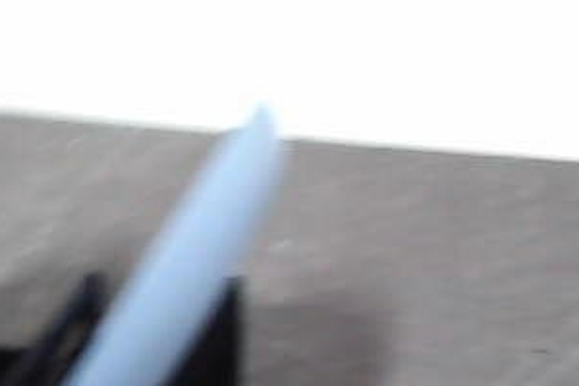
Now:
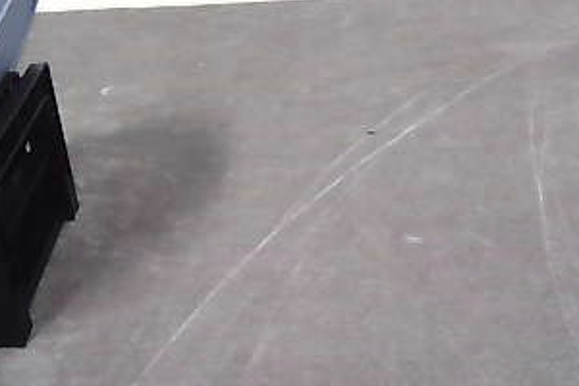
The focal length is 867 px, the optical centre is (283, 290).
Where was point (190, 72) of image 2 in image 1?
[361, 236]
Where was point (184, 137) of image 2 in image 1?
[349, 323]
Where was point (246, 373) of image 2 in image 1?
out of view
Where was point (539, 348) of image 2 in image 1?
out of view
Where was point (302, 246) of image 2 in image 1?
out of view
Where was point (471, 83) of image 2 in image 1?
out of view
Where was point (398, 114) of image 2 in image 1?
[570, 331]
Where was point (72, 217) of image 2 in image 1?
out of view
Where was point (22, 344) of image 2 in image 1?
out of view
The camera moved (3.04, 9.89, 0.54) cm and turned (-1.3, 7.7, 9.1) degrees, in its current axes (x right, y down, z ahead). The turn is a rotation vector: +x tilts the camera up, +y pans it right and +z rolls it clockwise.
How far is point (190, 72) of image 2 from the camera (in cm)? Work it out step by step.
Match in image 1: (361, 236)
Lens distortion: small
With the camera's turn undone = (361, 236) rotated by (1.3, -7.7, -9.1) degrees = (234, 214)
Parallax in y = 214 - 72 = 142 px
Pixels from centre = 214 - 290 = -76 px
Depth = (focal length * move down - pixels from centre * move ahead) / parallax = (867 * 9.89 - (-76) * 0.54) / 142 = (8574.63 - (-41.04)) / 142 = 8615.67 / 142 = 60.7 cm
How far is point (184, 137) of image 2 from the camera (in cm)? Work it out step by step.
Match in image 1: (349, 323)
Lens distortion: small
With the camera's turn undone = (349, 323) rotated by (1.3, -7.7, -9.1) degrees = (236, 302)
Parallax in y = 302 - 137 = 165 px
Pixels from centre = 302 - 290 = 12 px
Depth = (focal length * move down - pixels from centre * move ahead) / parallax = (867 * 9.89 - 12 * 0.54) / 165 = (8574.63 - 6.48) / 165 = 8568.15 / 165 = 51.9 cm
